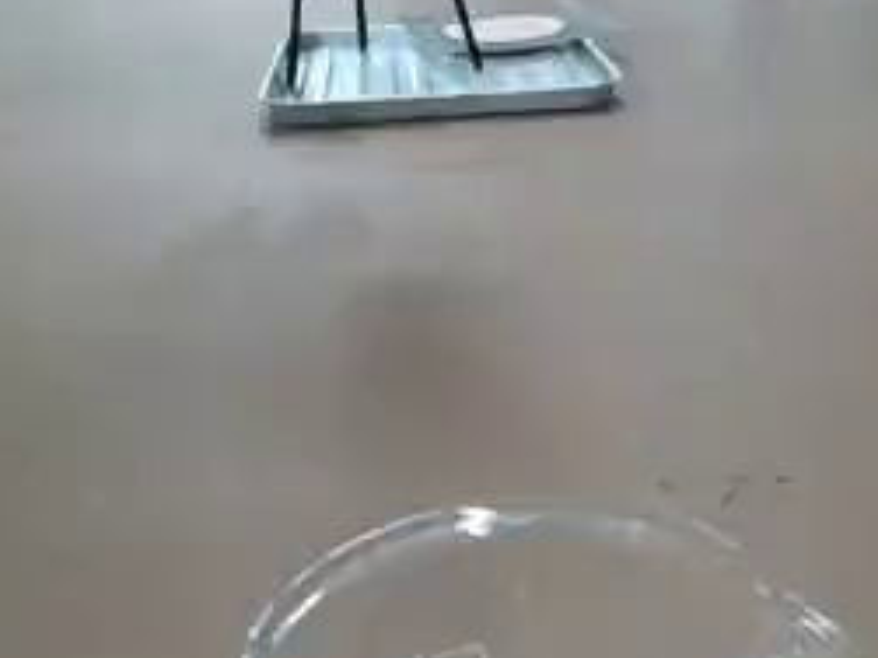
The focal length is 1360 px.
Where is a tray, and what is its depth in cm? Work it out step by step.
Pixel: (411, 75)
Edges: (263, 81), (608, 58)
Apparent size = sqrt((608 - 263)**2 + (81 - 58)**2) = 346 px
Physical size ~ 20.5 cm
Depth = focal length * physical size / apparent size = 1360 * 20.5 / 346 = 80.6 cm
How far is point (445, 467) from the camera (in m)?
0.342
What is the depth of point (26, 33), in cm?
108.5
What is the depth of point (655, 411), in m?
0.371
